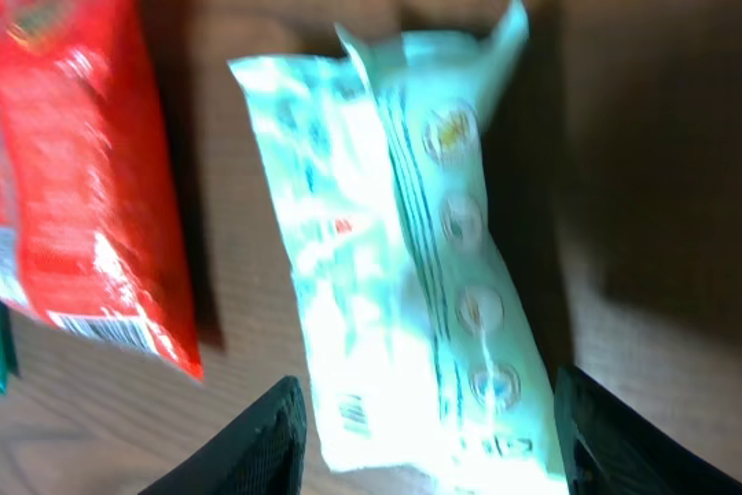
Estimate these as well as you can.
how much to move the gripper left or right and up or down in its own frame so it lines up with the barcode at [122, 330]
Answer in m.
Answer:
left by 0.109 / down by 0.025
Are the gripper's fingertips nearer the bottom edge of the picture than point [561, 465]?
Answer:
no
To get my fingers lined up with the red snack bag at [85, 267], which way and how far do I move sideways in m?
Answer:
left by 0.118
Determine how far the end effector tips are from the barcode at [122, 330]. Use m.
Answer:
0.128
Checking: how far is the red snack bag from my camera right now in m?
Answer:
0.156
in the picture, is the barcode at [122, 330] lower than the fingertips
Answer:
no
